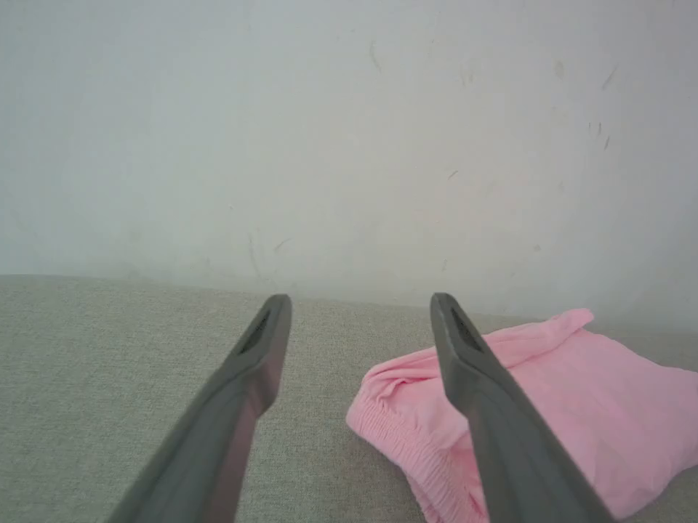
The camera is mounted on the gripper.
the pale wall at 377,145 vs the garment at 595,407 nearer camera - the garment
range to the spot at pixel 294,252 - 49 cm
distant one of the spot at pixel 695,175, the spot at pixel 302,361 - the spot at pixel 695,175
